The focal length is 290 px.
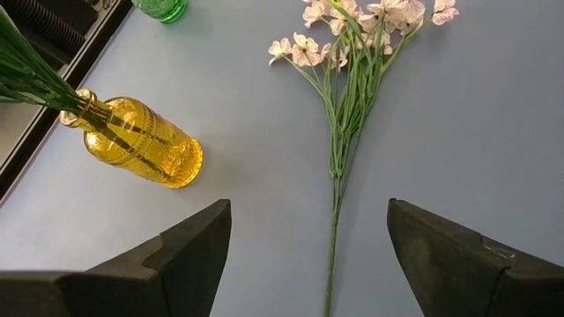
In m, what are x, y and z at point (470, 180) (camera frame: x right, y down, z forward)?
(0.145, 0.015, 0.221)

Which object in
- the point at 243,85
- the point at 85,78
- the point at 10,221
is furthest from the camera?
the point at 85,78

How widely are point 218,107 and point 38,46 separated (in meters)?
1.262

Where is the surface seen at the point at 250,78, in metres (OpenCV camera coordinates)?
(-0.040, -0.097, 0.337)

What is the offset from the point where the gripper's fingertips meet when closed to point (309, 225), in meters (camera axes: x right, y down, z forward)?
(0.012, 0.038, 0.144)

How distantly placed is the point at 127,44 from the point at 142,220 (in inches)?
12.08

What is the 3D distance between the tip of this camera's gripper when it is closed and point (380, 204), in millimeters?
148

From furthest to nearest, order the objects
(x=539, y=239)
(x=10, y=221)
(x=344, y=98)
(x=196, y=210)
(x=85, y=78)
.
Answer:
(x=85, y=78) > (x=10, y=221) > (x=196, y=210) > (x=344, y=98) > (x=539, y=239)

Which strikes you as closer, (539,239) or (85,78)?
(539,239)

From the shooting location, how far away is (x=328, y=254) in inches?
9.45

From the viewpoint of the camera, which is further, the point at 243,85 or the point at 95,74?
the point at 95,74

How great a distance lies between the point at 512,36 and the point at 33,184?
0.613 m

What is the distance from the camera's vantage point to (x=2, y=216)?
0.419m

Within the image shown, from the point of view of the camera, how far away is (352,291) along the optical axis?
0.734 feet

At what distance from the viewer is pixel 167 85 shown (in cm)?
38.8

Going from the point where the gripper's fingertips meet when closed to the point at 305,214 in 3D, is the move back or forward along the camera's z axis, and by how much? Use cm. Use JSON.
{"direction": "forward", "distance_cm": 14.9}

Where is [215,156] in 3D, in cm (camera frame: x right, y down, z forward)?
(-7.7, -0.5, 31.7)

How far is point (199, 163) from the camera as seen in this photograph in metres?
0.318

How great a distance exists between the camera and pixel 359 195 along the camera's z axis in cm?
24.7

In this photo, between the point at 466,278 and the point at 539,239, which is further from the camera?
the point at 539,239

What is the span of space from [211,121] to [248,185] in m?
0.098

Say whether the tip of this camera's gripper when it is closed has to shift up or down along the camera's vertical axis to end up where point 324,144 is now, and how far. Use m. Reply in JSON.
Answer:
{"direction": "up", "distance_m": 0.035}

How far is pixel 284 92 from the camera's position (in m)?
0.314

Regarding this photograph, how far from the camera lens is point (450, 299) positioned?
7.2cm

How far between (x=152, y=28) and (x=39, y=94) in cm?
31.4

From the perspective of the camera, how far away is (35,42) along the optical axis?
1.109 meters

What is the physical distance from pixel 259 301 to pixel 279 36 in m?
0.291
